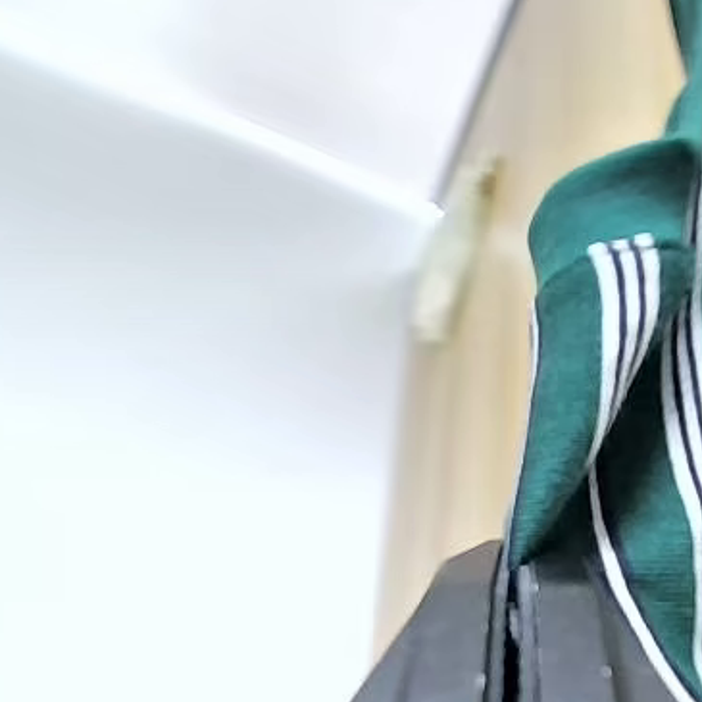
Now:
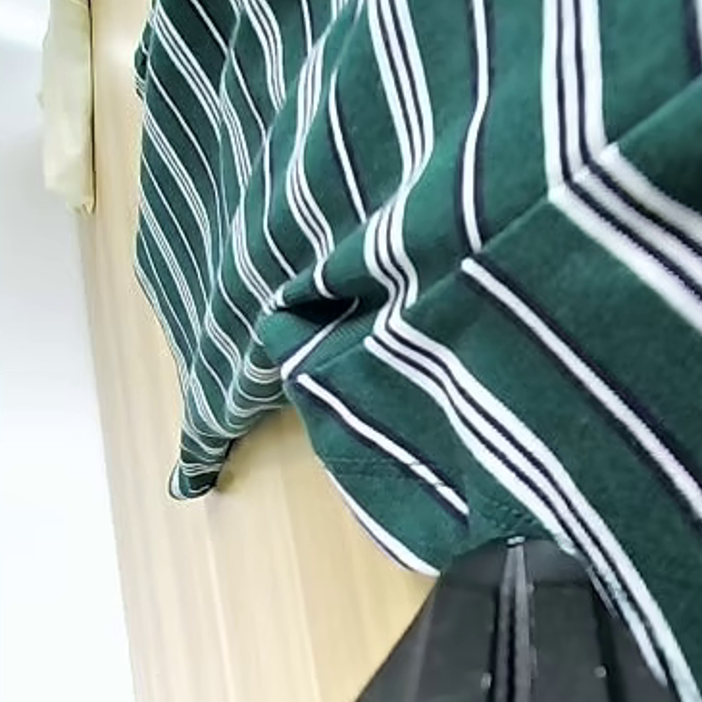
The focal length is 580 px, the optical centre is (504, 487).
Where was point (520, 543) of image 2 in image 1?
moved
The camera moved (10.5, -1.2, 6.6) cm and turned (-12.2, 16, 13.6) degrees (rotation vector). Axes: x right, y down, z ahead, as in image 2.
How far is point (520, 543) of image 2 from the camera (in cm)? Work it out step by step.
Match in image 1: it moved, so can't triangulate
Estimated depth ≈ 9.3 cm
